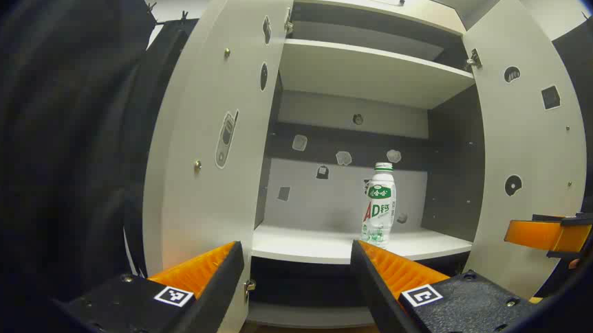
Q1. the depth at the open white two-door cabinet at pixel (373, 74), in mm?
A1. 470

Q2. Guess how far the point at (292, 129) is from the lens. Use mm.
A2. 638

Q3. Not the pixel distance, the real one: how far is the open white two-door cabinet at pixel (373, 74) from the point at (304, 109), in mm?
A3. 246

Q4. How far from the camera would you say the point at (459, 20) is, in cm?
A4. 38.1

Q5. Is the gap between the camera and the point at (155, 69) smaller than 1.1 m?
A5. Yes.

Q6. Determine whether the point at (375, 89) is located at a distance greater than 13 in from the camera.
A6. Yes.

